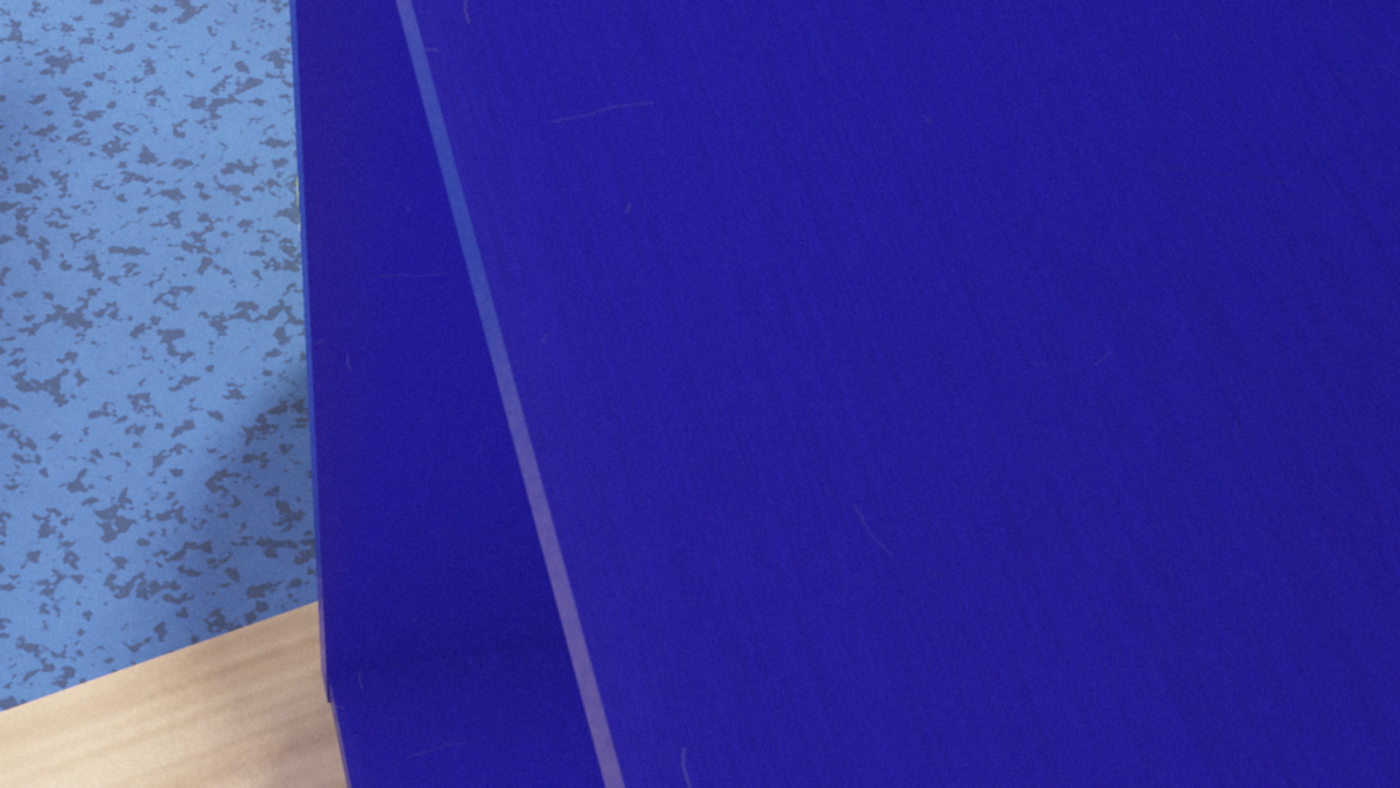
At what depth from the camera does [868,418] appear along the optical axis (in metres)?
0.277

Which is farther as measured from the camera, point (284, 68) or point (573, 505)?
point (284, 68)

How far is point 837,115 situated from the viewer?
30.5 centimetres

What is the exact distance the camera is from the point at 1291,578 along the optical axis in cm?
26.7

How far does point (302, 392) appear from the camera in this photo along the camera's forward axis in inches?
23.60

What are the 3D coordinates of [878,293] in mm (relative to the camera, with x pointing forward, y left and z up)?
(288, -17, 9)

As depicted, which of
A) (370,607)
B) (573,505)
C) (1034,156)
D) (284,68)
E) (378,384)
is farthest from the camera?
(284,68)

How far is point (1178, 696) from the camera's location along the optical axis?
0.257 metres

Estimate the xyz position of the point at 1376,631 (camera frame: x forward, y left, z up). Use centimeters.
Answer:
(26.3, -5.7, -2.0)

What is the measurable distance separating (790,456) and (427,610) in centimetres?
26.8

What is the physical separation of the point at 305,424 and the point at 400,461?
0.093 m

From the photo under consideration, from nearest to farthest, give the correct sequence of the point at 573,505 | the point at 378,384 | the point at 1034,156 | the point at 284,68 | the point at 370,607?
the point at 573,505 → the point at 1034,156 → the point at 378,384 → the point at 370,607 → the point at 284,68

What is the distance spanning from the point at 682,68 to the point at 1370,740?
3.90 inches

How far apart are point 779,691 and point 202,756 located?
0.977 ft

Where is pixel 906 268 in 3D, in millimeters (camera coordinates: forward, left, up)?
(290, -19, 12)

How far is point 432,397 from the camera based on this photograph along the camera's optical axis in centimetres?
49.5

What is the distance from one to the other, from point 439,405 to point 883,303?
0.218m

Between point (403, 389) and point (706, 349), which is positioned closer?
point (706, 349)

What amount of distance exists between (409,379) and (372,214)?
0.121ft

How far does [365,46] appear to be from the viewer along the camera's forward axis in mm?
441

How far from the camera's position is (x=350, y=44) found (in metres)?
0.440

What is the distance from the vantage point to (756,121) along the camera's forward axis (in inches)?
11.96
